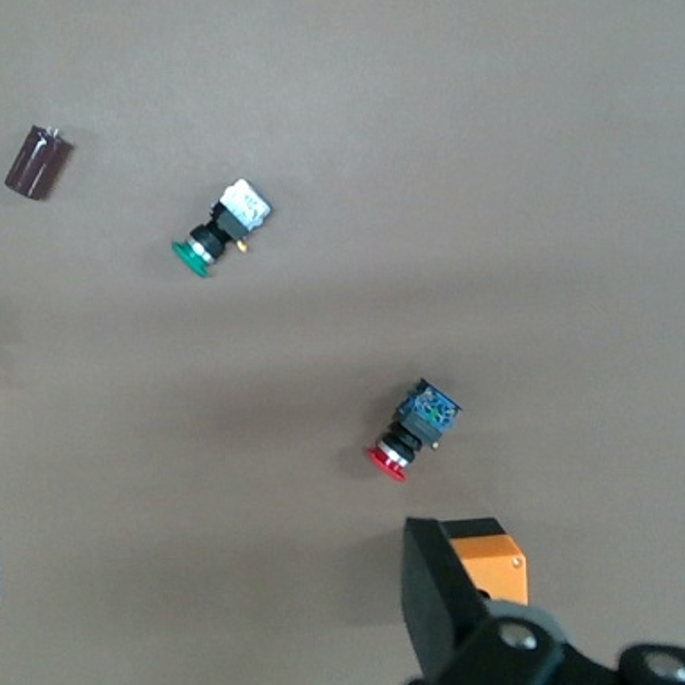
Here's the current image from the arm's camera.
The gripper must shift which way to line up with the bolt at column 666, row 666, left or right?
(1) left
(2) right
2
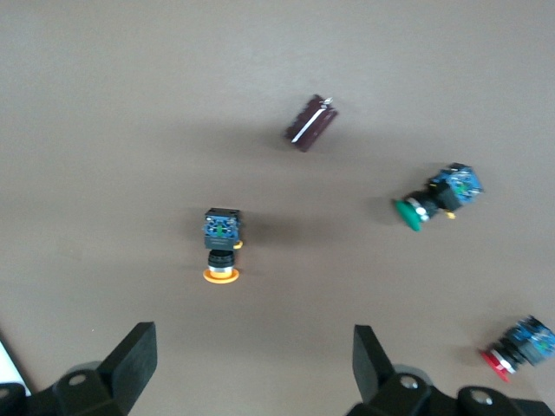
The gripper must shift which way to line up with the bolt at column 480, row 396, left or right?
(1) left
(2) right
2
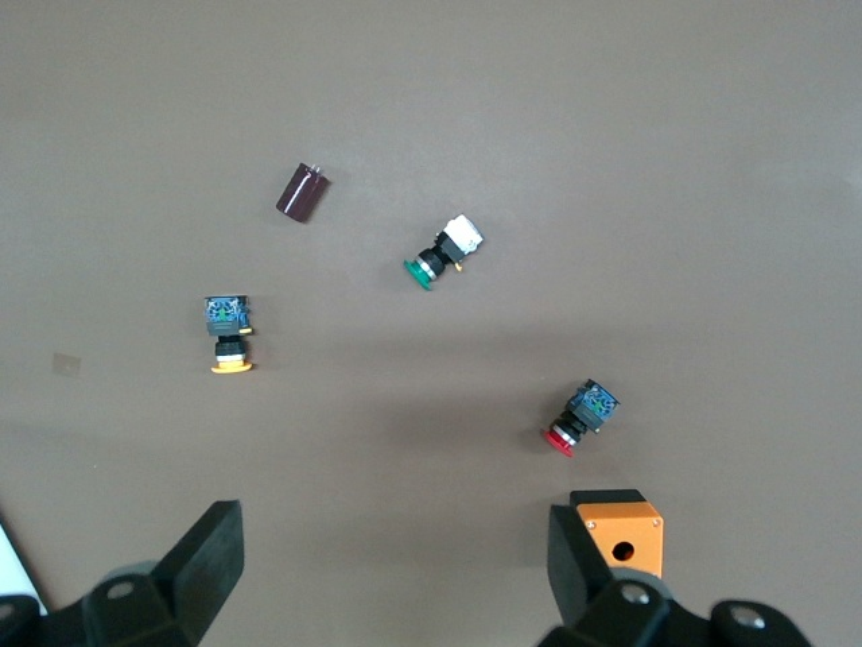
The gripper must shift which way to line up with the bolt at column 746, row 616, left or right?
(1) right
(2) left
1
